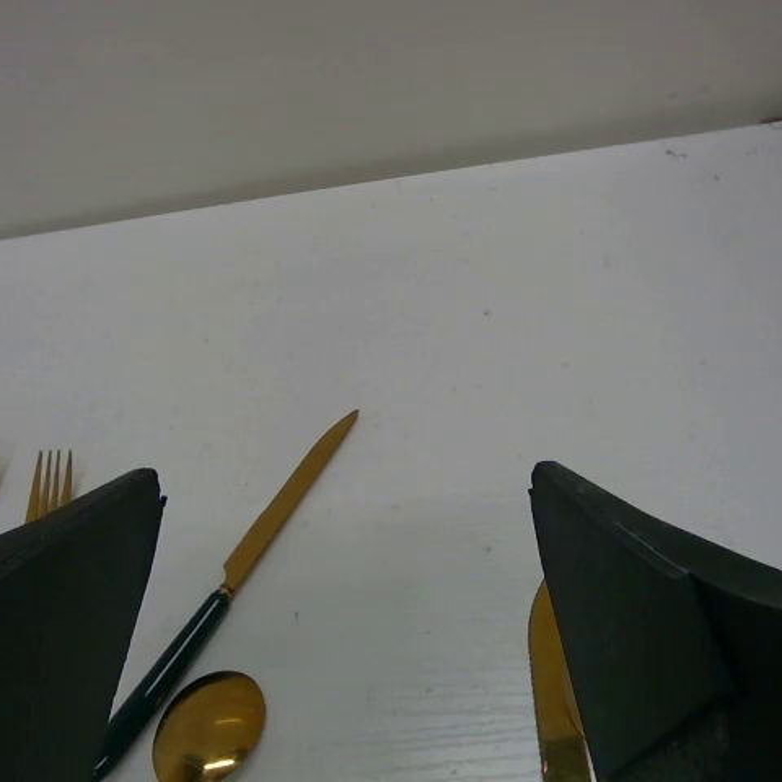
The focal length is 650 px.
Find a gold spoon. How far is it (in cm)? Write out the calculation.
Location: (210, 725)
Edges: (158, 726), (263, 726)
Apparent size = 263 − 158 = 105 px
True size ≈ 4.1 cm
Depth = focal length × true size / apparent size = 650 × 4.1 / 105 = 25.4 cm
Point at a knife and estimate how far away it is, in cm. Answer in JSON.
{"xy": [157, 685], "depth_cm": 25.5}
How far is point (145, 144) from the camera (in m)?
0.484
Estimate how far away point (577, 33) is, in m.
0.432
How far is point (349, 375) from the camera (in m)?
0.363
